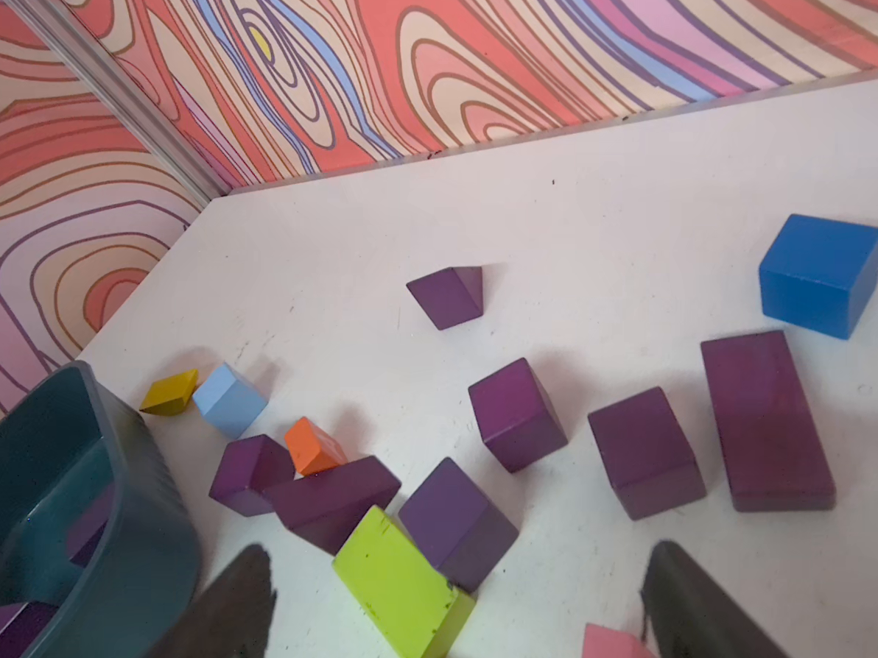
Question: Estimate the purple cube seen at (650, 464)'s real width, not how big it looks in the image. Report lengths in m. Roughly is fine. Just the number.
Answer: 0.03

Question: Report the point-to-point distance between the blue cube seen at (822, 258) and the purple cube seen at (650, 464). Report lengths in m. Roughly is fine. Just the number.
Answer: 0.10

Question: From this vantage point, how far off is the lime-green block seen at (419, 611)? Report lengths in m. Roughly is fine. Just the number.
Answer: 0.19

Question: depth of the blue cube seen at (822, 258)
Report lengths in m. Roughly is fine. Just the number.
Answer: 0.18

